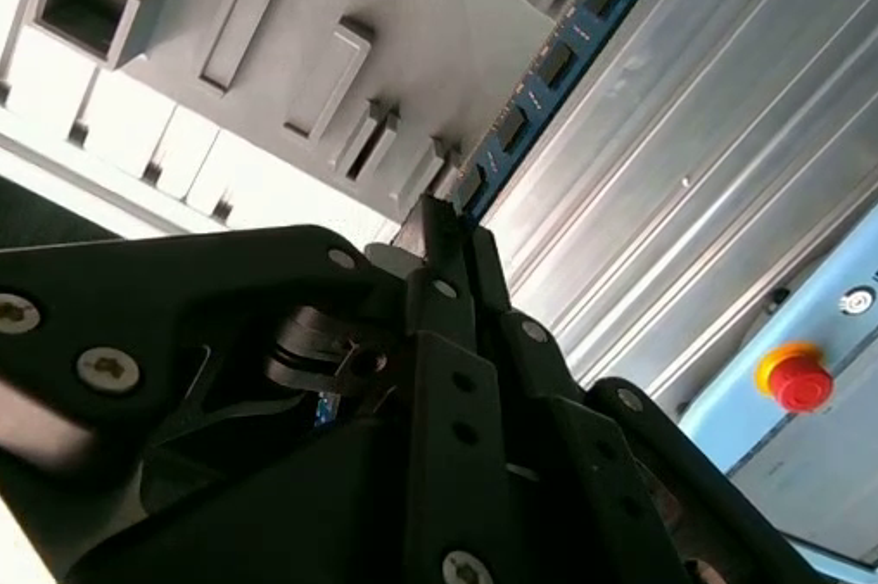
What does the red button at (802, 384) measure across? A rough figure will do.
0.03 metres
